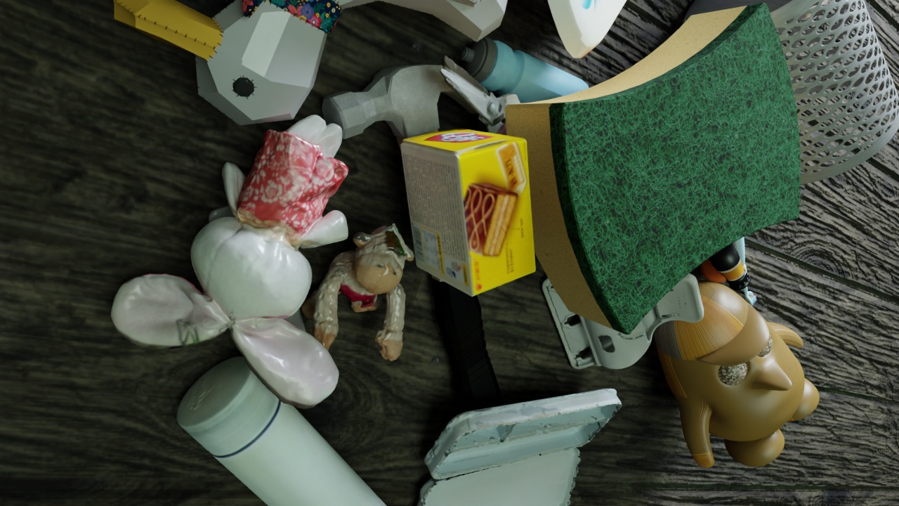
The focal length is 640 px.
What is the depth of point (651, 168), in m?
0.512
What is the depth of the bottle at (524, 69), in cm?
55.1
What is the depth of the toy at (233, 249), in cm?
44.0
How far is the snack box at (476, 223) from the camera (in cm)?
48.3
